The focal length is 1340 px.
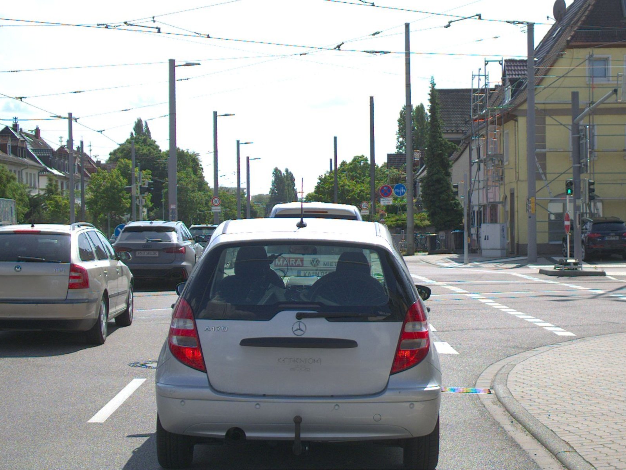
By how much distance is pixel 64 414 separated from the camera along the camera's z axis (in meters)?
10.8

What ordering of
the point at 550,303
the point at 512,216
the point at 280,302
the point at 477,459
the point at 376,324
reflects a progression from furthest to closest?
1. the point at 512,216
2. the point at 550,303
3. the point at 477,459
4. the point at 280,302
5. the point at 376,324

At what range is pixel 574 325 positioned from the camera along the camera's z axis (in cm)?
2040

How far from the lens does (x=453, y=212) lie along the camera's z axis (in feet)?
255

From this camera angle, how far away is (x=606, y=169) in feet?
186

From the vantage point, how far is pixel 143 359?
14.8 m

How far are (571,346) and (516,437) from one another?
285 inches

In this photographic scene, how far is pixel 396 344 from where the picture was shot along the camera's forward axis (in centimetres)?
761

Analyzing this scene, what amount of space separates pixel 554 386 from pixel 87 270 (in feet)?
18.2

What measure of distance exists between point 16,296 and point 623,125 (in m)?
45.0

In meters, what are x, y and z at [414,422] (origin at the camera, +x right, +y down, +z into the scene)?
(0.57, 1.05, 7.55)

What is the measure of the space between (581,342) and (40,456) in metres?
10.7

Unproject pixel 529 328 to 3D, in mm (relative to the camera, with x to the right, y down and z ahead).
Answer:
(3165, 1362, 19591)

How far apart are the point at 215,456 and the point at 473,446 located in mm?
2321

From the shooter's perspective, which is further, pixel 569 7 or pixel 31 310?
pixel 569 7

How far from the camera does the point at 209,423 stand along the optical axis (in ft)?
24.7

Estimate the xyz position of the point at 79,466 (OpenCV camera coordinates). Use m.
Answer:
(-1.50, 1.48, 8.64)

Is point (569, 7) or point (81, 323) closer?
point (81, 323)

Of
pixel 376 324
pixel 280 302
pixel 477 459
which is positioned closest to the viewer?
pixel 376 324

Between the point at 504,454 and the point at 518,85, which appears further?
the point at 518,85

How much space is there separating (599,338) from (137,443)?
10.5 metres

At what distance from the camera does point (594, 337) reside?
1849 centimetres

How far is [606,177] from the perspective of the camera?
5660 cm
